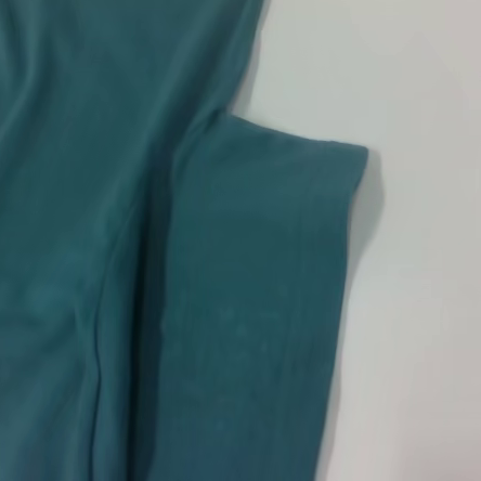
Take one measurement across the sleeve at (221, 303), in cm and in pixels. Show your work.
Actual span ≈ 8.6 cm
Edge pixels: (145, 291), (338, 322)
Apparent span = √((338 - 145)² + (322 - 291)²) = 195 px
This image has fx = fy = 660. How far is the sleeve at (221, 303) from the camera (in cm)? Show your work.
Distance = focal length × actual span / apparent span = 660 × 8.6 / 195 = 29.1 cm
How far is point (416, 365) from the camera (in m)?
0.260
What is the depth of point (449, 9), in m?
0.331
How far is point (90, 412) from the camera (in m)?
0.281
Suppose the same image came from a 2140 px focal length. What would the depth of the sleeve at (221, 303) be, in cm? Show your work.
Distance = focal length × actual span / apparent span = 2140 × 8.6 / 195 = 94.4 cm
